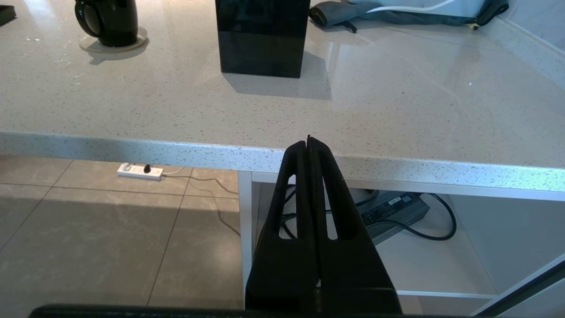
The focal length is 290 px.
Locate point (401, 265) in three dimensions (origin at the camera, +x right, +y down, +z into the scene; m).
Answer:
(0.285, 0.255, 0.670)

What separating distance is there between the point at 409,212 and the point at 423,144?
417 millimetres

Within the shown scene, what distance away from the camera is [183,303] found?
1.015 metres

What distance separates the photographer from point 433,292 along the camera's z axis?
637mm

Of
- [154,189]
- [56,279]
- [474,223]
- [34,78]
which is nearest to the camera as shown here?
[34,78]

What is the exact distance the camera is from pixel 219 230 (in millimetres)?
1190

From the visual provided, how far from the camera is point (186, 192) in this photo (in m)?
1.300

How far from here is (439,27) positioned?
634 mm

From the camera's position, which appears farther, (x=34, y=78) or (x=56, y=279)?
(x=56, y=279)

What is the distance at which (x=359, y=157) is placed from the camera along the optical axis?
32.6 centimetres

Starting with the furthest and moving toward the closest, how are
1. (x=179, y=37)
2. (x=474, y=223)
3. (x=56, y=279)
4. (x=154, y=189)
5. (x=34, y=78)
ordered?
(x=154, y=189), (x=56, y=279), (x=474, y=223), (x=179, y=37), (x=34, y=78)

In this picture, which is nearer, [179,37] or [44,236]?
[179,37]

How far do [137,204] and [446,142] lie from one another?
125.3 centimetres

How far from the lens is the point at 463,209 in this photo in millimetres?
740

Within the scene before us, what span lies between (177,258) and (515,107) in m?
1.129

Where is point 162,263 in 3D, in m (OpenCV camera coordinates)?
(-0.467, 0.407, 1.091)

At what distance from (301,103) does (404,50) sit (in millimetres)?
275

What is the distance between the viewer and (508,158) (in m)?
0.339

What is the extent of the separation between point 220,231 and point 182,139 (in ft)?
3.104

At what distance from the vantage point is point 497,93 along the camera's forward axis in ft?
1.421

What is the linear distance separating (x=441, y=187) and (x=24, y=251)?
4.723 ft

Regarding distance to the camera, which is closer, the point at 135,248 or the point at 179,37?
the point at 179,37

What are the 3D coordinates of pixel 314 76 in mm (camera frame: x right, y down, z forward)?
(48, -124, 426)
